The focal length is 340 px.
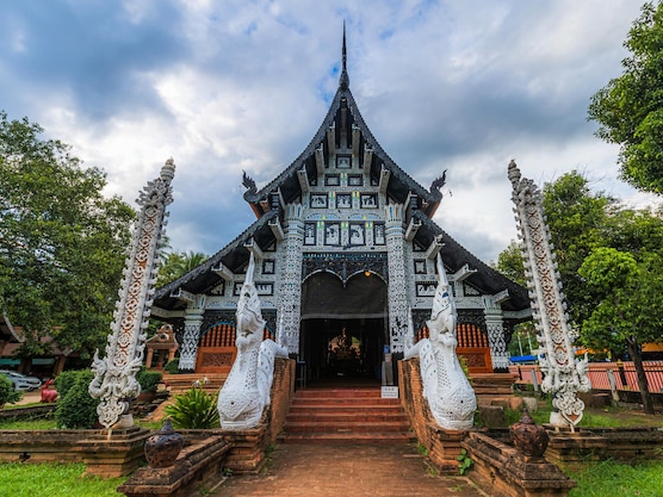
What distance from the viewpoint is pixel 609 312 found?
797 centimetres

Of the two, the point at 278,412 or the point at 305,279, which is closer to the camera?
the point at 278,412

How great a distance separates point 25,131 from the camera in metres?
14.1

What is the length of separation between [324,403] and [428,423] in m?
2.91

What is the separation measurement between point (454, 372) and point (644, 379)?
732 cm

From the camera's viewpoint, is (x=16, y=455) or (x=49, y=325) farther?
(x=49, y=325)

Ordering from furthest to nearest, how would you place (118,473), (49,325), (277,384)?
1. (49,325)
2. (277,384)
3. (118,473)

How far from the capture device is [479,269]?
8412 millimetres

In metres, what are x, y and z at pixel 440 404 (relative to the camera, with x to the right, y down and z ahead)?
(1.47, 2.09, 4.46)

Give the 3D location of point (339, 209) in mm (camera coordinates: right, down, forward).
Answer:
(255, -1192, 10200)

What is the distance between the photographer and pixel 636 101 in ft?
26.7

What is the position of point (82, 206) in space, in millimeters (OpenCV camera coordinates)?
(-10881, -1839, 15252)

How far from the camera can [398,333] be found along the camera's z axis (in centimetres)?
861

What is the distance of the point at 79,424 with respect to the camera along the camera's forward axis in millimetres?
5541

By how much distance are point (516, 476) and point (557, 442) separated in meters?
1.58

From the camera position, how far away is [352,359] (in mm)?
15320

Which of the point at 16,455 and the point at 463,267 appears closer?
the point at 16,455

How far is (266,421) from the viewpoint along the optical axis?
4997mm

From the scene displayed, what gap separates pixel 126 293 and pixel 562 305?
230 inches

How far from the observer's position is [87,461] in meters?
3.86

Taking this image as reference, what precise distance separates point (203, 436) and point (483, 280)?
7.44 m

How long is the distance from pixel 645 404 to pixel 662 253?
5.18 meters

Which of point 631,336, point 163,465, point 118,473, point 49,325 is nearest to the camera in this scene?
point 163,465
